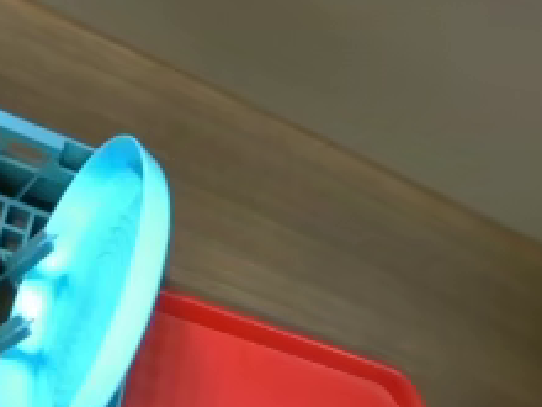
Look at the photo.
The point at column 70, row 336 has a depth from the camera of 43.2 centimeters.
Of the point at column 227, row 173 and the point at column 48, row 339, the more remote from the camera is the point at column 227, row 173.
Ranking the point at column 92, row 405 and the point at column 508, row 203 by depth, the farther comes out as the point at column 508, row 203.
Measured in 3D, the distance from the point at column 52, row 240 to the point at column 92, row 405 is 15.8 centimeters.
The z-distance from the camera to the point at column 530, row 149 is 70.9 centimeters.
